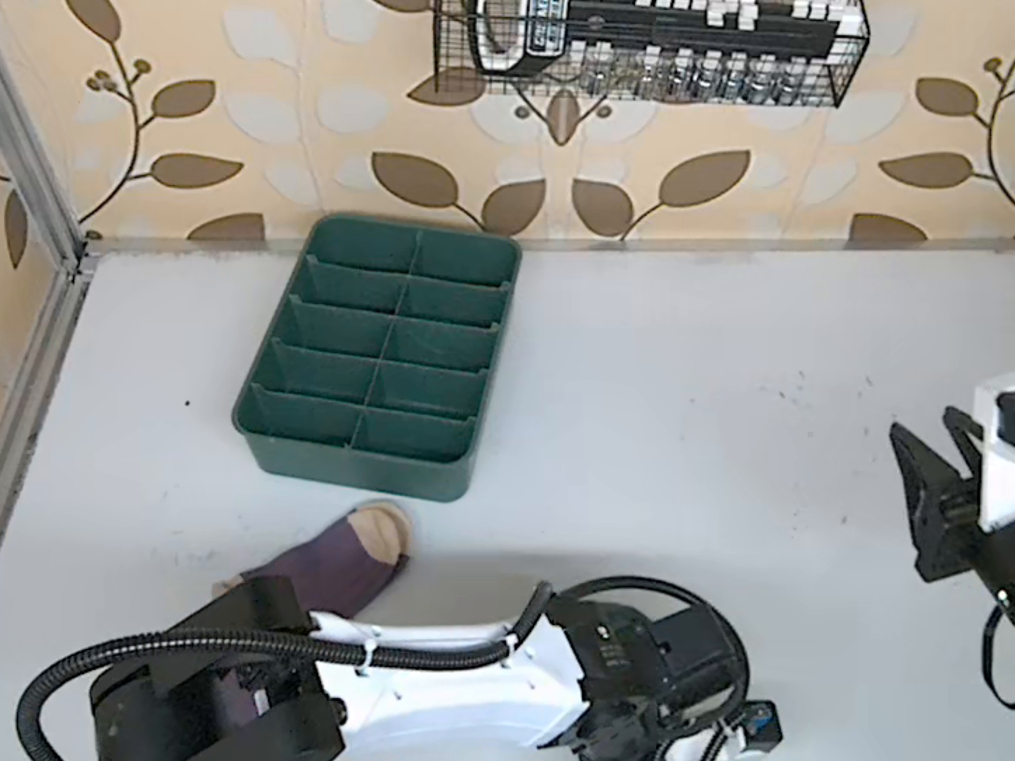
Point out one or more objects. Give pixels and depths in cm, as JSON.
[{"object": "green divided plastic tray", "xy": [376, 359], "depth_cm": 103.8}, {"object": "black socket set holder", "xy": [673, 32], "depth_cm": 84.7}]
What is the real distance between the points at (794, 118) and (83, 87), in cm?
76.5
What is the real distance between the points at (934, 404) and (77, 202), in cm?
99.9
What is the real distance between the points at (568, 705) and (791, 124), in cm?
77.3
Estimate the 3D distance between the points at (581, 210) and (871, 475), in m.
0.448
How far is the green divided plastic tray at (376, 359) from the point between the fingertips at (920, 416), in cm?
52.8
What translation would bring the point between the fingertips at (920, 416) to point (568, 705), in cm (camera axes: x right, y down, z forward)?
-25.1, 15.2, -13.4
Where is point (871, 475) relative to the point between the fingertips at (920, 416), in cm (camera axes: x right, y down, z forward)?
8.6, 8.0, 32.9
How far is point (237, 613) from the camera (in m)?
0.489
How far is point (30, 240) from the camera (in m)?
1.208
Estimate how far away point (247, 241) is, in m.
1.234
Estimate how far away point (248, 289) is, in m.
1.219
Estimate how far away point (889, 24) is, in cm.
102.4
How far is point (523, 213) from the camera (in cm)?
122.9
